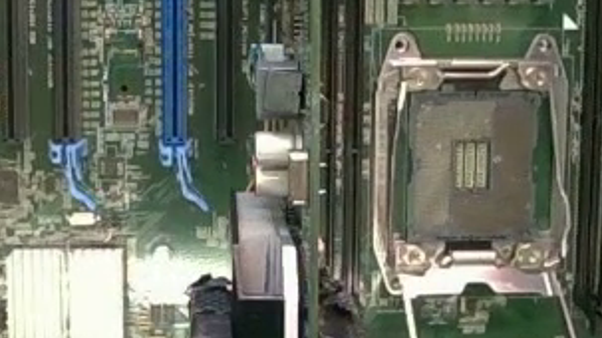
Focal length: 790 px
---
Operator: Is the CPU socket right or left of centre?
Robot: right
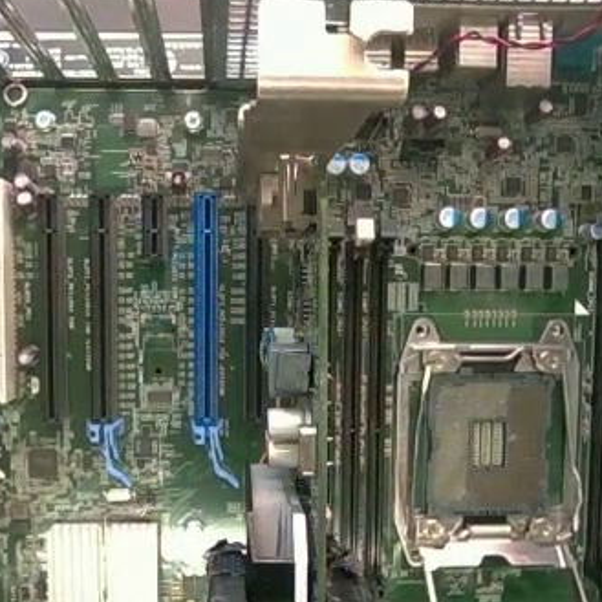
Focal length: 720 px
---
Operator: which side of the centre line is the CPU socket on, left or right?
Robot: right
